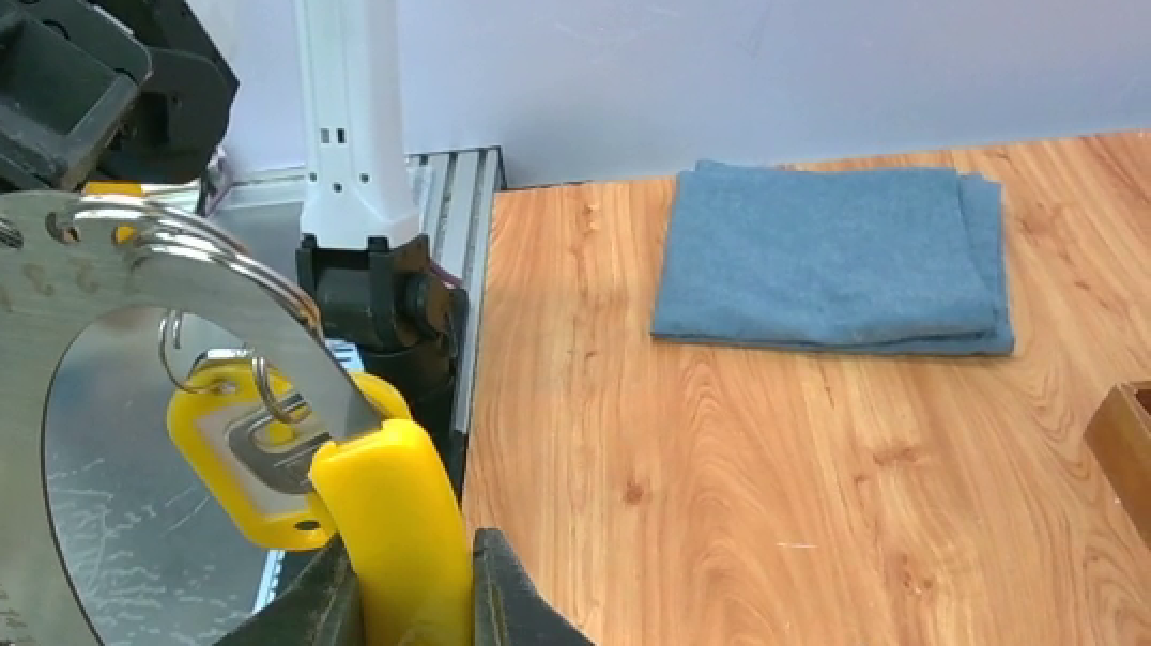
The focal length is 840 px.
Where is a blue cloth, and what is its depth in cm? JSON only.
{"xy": [858, 262], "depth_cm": 61.9}
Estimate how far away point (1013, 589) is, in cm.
46.7
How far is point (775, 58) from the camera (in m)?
0.720
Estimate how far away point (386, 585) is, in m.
0.114
